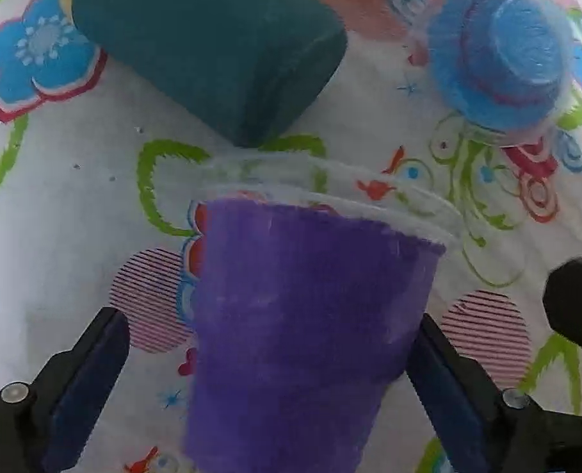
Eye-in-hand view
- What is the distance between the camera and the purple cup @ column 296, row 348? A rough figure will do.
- I'd say 8cm.
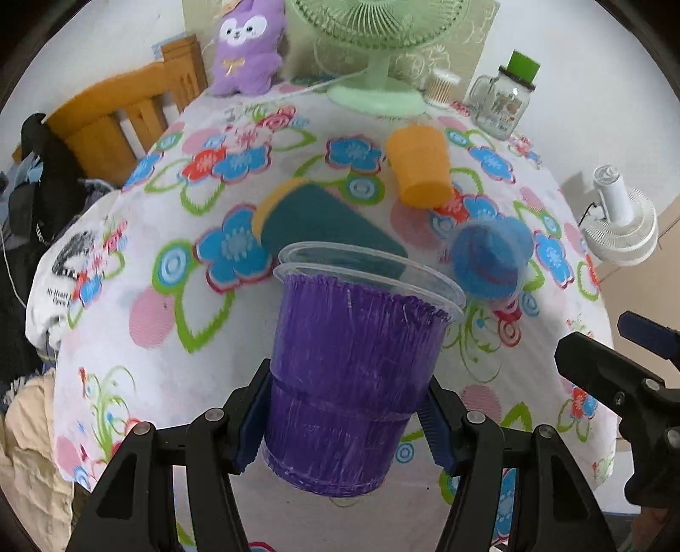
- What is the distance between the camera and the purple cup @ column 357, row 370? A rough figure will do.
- I'd say 7cm.
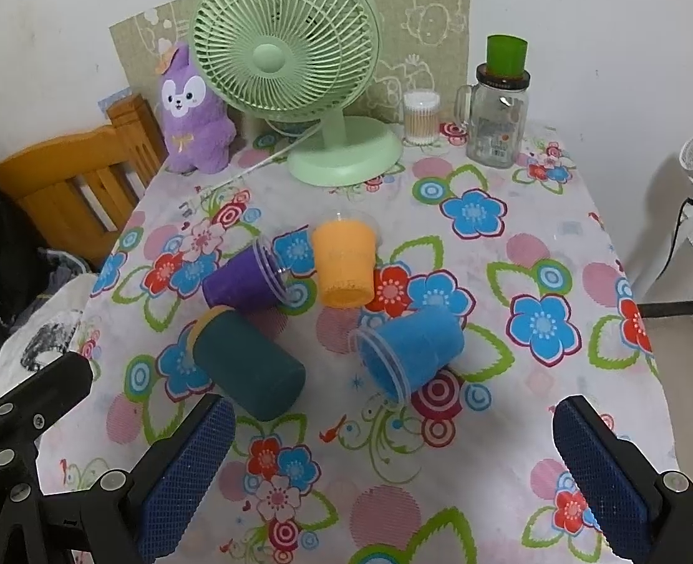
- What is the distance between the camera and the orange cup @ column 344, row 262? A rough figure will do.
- I'd say 37cm.
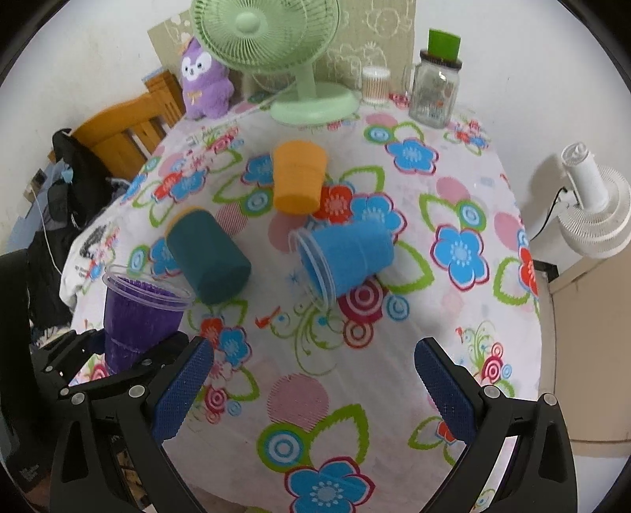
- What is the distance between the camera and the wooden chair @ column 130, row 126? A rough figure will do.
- I'd say 51cm.
